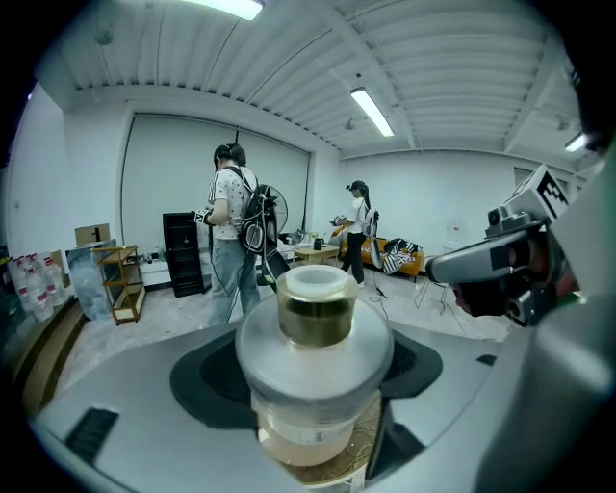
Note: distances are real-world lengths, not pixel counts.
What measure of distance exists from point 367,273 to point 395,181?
223.1 centimetres

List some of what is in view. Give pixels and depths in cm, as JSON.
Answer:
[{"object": "small container", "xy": [313, 332], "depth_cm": 7.0}]

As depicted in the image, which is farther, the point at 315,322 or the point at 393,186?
the point at 393,186

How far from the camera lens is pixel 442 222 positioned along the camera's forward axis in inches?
93.06

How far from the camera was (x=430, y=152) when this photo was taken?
7.355 ft

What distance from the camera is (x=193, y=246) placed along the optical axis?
1.579 meters

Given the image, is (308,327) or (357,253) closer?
(308,327)

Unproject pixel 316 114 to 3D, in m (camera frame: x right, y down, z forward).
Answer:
(0.114, -2.461, 2.085)

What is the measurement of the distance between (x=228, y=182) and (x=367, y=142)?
355.9cm

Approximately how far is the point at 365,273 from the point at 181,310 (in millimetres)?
2964

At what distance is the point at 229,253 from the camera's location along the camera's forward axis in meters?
0.883

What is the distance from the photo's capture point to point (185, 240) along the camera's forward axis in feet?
5.089

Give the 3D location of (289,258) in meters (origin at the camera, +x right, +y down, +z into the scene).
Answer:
(-0.436, 0.200, 3.035)

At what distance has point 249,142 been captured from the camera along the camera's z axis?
2.249 metres

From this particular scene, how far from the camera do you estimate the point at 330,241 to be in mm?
3346

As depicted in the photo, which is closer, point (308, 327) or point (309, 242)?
point (308, 327)

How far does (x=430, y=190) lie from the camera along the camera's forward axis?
7.953ft

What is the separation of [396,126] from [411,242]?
2411mm
